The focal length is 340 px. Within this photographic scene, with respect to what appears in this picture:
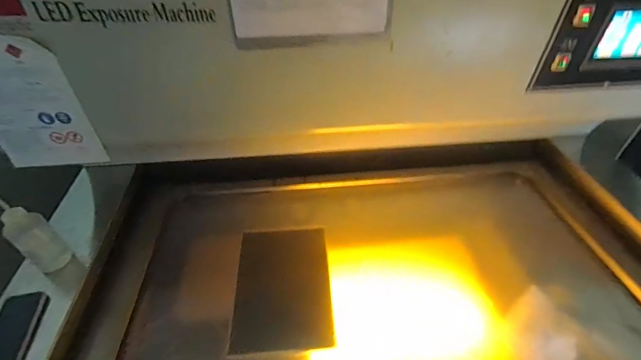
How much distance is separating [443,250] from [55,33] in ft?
3.69

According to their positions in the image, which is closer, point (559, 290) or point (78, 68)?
point (78, 68)

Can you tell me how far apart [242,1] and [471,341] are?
109.3 cm

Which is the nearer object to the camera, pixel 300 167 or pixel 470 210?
pixel 470 210

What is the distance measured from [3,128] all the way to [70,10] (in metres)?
0.29

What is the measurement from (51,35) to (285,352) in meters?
0.82

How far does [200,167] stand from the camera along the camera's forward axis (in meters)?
1.13

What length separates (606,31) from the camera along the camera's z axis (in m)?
0.72

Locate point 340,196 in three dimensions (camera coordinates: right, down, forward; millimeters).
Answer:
(72, 58, 1145)

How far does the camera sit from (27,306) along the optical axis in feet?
2.22

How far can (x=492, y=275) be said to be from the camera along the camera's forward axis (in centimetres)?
103.9

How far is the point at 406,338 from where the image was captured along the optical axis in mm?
1073

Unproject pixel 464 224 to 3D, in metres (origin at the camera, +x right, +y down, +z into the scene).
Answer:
(0.481, 0.150, 1.102)

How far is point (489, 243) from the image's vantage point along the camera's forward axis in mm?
1063

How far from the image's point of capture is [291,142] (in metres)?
1.14

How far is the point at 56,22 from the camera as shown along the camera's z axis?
61.0 centimetres

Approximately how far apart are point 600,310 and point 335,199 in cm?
79.7

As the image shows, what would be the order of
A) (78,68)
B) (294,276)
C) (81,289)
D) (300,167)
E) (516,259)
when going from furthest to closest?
(300,167) > (516,259) > (294,276) > (81,289) > (78,68)

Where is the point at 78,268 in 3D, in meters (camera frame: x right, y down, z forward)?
(-0.542, 0.201, 0.770)

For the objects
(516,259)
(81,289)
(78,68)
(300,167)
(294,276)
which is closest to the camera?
(78,68)

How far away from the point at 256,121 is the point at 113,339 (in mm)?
671

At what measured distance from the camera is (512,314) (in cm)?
98.1

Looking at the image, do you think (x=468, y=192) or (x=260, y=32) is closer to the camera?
(x=260, y=32)
